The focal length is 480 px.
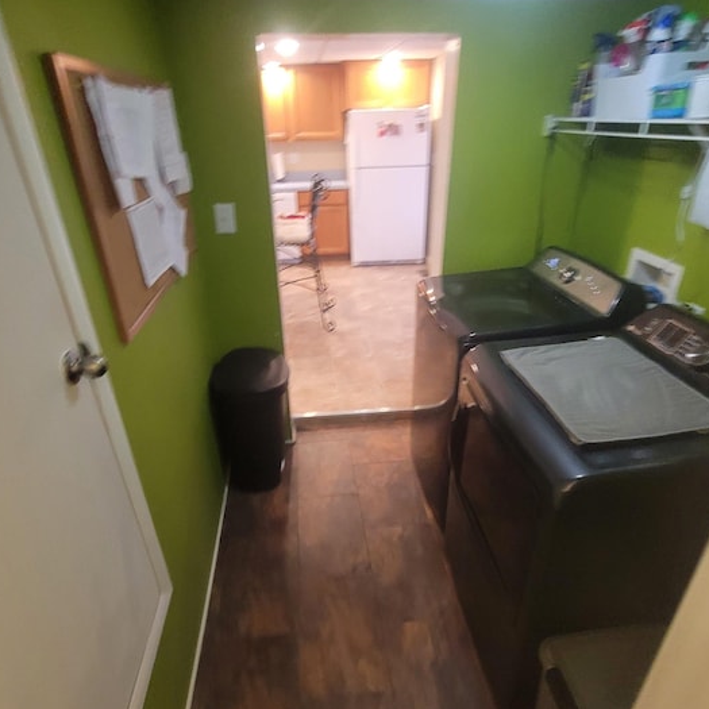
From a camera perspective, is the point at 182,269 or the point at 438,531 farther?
the point at 438,531

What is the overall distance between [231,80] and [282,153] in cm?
393

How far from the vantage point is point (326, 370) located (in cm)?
319

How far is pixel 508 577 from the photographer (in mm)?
1216

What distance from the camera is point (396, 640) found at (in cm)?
161

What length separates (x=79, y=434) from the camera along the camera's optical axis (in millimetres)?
857

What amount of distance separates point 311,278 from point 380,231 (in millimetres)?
907

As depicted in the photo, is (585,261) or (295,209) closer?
(585,261)

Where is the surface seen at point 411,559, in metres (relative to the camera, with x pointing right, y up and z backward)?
(0.22, -0.81, -1.90)

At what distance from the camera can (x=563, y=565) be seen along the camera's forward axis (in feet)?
3.47

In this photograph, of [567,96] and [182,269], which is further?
[567,96]

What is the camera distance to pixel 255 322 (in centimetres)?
228

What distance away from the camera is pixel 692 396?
3.83ft

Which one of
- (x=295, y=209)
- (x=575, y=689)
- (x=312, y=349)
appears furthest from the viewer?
(x=295, y=209)

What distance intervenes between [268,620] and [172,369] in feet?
3.10

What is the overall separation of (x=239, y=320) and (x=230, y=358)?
190 millimetres

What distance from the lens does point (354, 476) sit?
233cm

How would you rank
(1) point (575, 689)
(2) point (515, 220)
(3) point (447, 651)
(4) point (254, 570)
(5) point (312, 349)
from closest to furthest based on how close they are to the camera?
(1) point (575, 689) → (3) point (447, 651) → (4) point (254, 570) → (2) point (515, 220) → (5) point (312, 349)

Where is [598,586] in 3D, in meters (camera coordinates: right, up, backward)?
(0.57, -0.54, -1.12)

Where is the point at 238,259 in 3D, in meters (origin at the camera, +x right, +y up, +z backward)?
(-0.52, 0.42, -2.13)

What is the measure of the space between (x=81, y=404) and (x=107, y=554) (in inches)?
11.9

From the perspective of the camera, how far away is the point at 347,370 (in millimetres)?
3177

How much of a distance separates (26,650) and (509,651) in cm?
111
